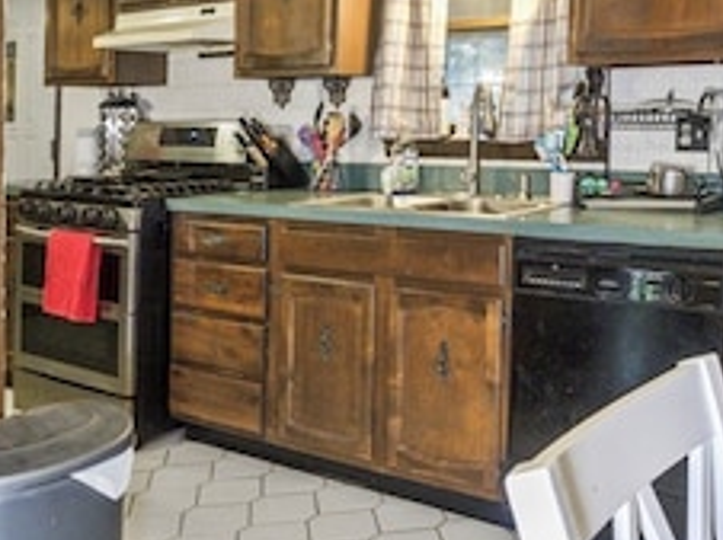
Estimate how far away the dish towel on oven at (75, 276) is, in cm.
339.8
